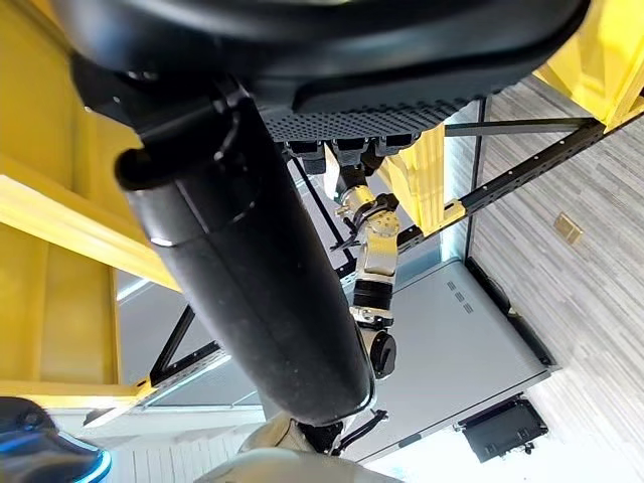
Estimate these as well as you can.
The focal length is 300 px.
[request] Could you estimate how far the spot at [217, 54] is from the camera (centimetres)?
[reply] 4.4
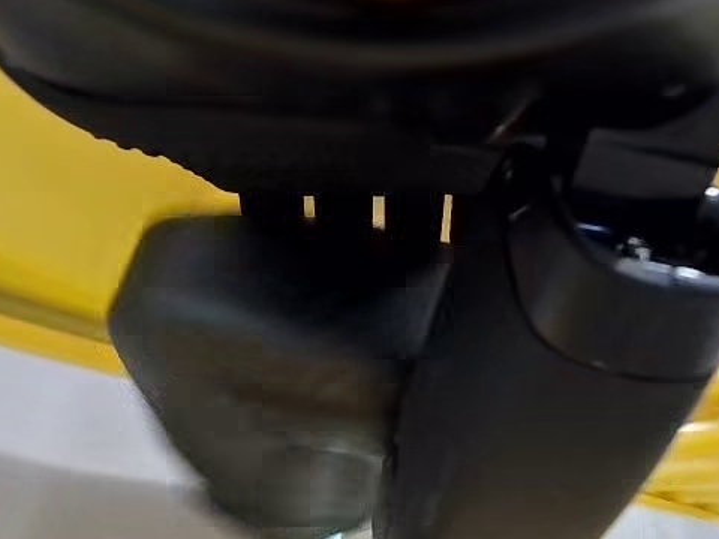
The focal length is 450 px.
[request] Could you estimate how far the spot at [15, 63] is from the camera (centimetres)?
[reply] 6.4
